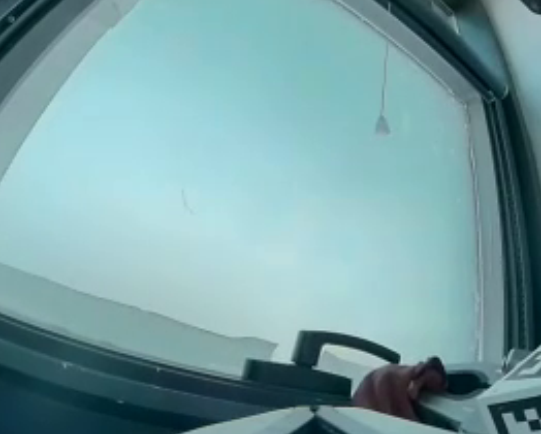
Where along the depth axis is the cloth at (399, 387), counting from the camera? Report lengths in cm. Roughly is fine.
It's roughly 24 cm from the lens.
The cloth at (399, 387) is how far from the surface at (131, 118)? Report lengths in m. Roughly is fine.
approx 0.39 m
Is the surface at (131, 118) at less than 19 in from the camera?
yes
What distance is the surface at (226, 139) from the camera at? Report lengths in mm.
I'd say 377 mm.
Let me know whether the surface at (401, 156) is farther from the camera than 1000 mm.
no
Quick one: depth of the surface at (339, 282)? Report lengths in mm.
I'd say 375 mm.
